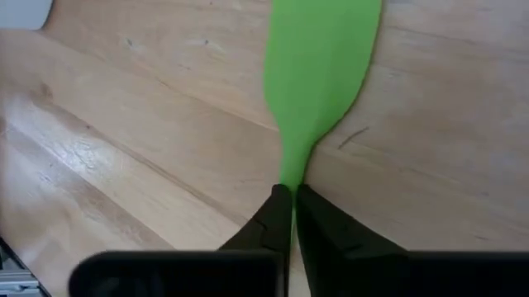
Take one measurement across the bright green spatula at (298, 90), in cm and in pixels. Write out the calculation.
Actual size: about 3.4 cm
Edges: (264, 86), (355, 98)
Size in the image = sqrt((355 - 264)^2 + (98 - 86)^2) = 92 px
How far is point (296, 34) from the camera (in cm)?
9.2
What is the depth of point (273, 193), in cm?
9.6
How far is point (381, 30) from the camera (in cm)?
8.1
